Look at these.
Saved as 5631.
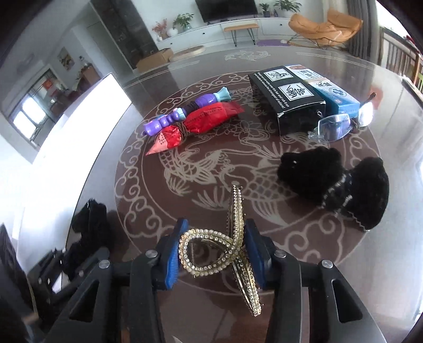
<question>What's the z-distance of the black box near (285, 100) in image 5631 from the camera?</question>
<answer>About 141 millimeters</answer>
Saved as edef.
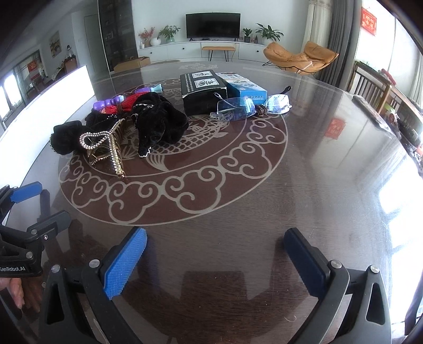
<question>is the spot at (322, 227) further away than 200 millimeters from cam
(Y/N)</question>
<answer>N</answer>
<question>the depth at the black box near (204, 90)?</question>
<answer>About 187 millimeters</answer>
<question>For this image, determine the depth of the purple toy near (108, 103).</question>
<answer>About 205 millimeters</answer>
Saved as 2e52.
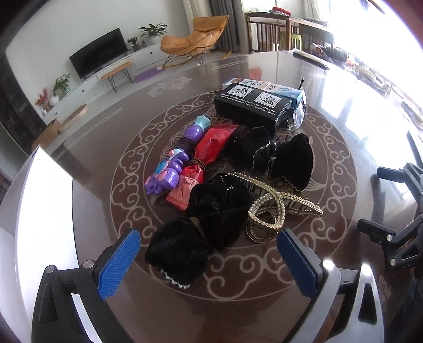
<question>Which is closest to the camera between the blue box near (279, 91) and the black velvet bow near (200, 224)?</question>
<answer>The black velvet bow</answer>
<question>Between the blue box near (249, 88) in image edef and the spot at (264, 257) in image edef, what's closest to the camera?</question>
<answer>The spot at (264, 257) in image edef</answer>
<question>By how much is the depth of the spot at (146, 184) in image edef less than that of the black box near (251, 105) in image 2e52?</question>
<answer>55 millimeters</answer>
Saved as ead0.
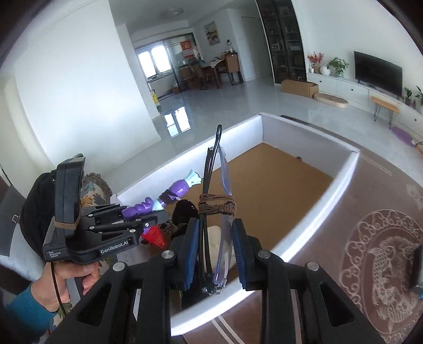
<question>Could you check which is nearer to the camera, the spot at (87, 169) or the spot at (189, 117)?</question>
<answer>The spot at (87, 169)</answer>
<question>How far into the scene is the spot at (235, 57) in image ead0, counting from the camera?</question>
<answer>About 3146 millimeters</answer>
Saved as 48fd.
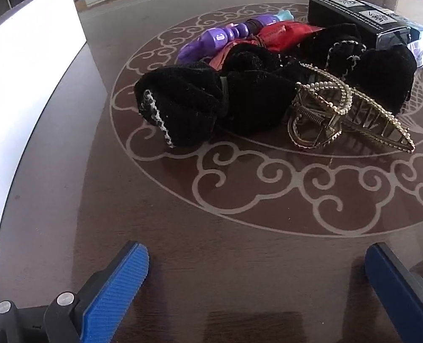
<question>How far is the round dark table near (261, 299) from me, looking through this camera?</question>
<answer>About 99 millimeters</answer>
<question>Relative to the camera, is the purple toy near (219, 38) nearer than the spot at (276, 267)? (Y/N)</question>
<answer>N</answer>
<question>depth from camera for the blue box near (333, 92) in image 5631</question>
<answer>About 127 millimeters</answer>
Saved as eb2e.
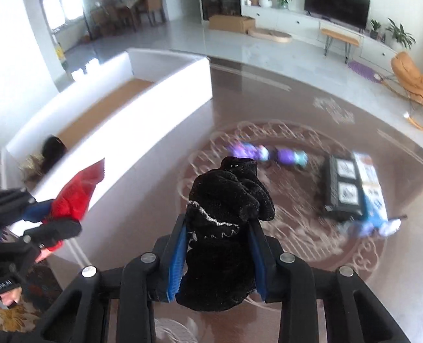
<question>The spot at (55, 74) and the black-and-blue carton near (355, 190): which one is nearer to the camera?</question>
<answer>The black-and-blue carton near (355, 190)</answer>
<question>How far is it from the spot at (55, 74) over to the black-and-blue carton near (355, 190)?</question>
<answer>About 3581 millimeters</answer>
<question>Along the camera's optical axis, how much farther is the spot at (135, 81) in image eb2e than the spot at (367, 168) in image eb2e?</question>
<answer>About 290 millimeters</answer>
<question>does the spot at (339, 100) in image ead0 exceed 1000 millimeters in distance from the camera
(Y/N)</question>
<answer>Y</answer>
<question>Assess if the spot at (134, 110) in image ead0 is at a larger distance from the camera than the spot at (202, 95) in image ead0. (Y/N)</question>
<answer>N</answer>
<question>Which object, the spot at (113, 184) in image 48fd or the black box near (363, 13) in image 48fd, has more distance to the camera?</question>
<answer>The black box near (363, 13) in image 48fd</answer>
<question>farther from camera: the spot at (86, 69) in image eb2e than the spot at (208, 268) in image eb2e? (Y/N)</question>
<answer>Y</answer>
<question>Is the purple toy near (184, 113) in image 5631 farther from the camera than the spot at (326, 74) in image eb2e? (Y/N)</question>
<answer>N</answer>
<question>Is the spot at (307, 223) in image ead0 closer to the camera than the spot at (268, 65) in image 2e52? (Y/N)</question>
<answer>Y</answer>
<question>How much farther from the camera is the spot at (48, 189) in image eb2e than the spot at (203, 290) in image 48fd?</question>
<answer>120 millimeters</answer>
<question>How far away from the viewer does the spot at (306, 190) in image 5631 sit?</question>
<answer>About 114 millimeters</answer>
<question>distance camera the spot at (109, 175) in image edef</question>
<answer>About 152 millimeters</answer>
